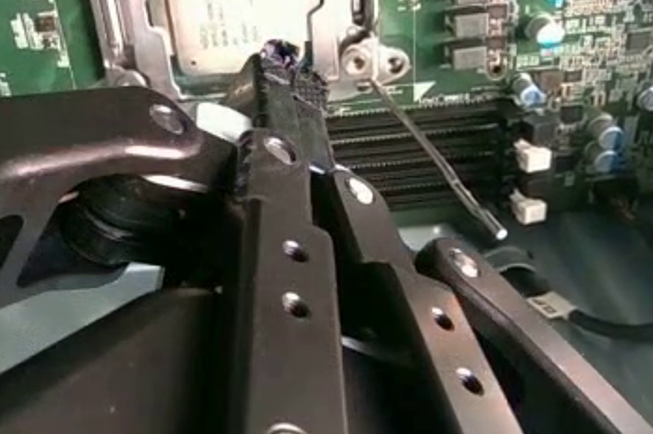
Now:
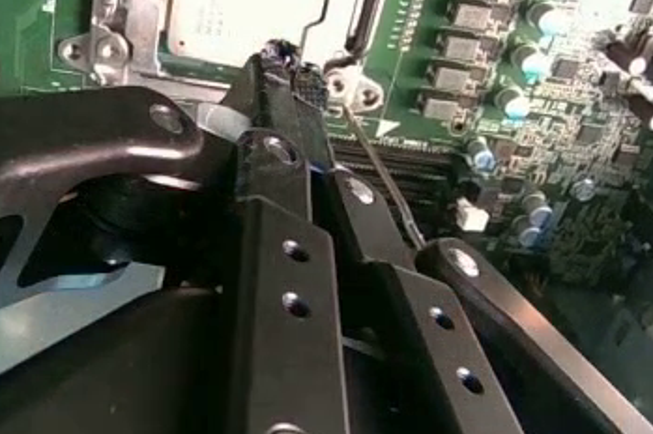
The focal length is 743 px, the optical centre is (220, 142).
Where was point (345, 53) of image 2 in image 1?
[357, 28]
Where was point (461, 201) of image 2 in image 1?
[518, 143]
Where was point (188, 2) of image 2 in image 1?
[187, 23]
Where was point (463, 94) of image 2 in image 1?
[490, 36]
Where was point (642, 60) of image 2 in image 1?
out of view
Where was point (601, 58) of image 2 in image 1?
out of view
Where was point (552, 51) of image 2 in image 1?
out of view
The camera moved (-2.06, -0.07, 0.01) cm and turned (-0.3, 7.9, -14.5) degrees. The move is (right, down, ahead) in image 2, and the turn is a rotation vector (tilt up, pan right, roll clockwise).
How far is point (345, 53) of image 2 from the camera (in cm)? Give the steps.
Same point in image 1: (357, 28)
Lens distortion: small
With the camera's turn undone = (357, 28) rotated by (0.3, -7.9, 14.5) degrees = (278, 51)
Shift in x = 278 - 345 = -67 px
Pixels from centre = 278 - 220 = 58 px
Depth = (focal length * move right - pixels from centre * move ahead) / shift = (743 * (-2.06) - 58 * 0.01) / (-67) = (-1530.58 - 0.58) / (-67) = -1531.16 / (-67) = 22.9 cm
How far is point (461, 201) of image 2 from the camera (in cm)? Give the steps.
Same point in image 1: (518, 143)
Lens distortion: small
With the camera's turn undone = (518, 143) rotated by (0.3, -7.9, 14.5) degrees = (397, 198)
Shift in x = 397 - 461 = -64 px
Pixels from centre = 397 - 220 = 177 px
Depth = (focal length * move right - pixels from centre * move ahead) / shift = (743 * (-2.06) - 177 * 0.01) / (-64) = (-1530.58 - 1.77) / (-64) = -1532.35 / (-64) = 23.9 cm
